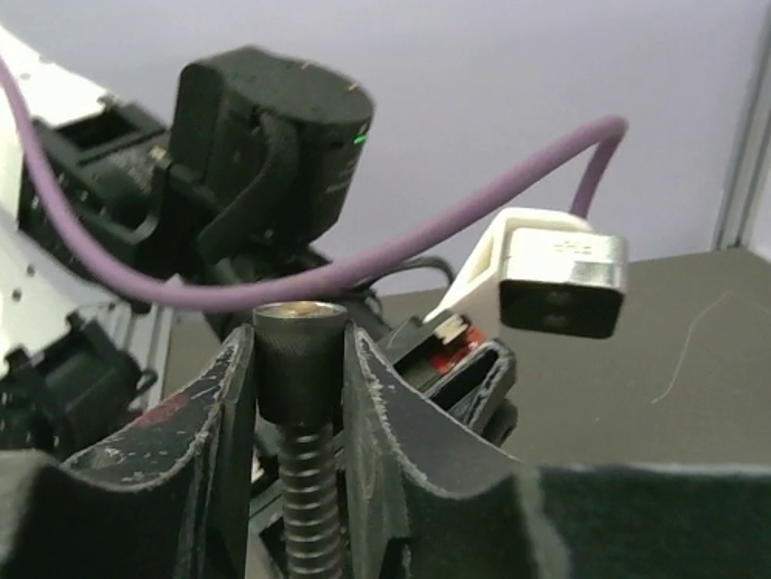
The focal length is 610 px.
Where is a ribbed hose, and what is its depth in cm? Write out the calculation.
Location: (307, 469)
Edge pixels: (284, 530), (339, 526)
Apparent span = √((339 − 284)² + (530 − 526)²) = 55 px
Real span ≈ 1.3 cm
Depth = focal length × real span ÷ apparent span = 610 × 1.3 ÷ 55 = 14.4 cm
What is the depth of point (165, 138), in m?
0.289
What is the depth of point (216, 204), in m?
0.227
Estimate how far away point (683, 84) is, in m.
0.697
